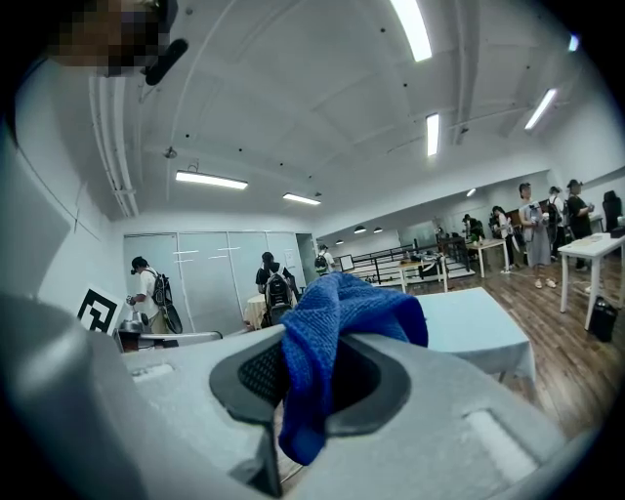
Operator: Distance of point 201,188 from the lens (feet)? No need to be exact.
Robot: 9 feet.
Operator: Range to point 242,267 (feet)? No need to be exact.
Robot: Somewhere near 11 feet.
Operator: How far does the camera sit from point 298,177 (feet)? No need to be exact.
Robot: 12 feet or so.
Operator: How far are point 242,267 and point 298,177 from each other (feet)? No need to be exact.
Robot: Just about 9 feet.
